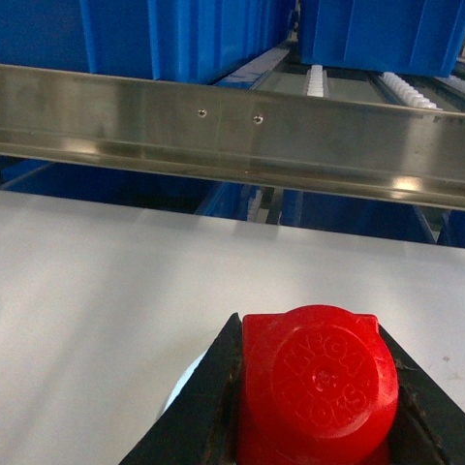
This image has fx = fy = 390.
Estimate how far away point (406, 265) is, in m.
0.463
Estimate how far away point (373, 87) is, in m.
0.765
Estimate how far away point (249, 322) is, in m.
0.087
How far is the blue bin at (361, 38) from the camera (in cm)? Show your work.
True size ~ 32.2 cm
Opposite edges: (299, 38), (463, 38)
Apparent size = 463 - 299 = 164 px
Distance from the camera = focal length * true size / apparent size = 390 * 32.2 / 164 = 76.6 cm
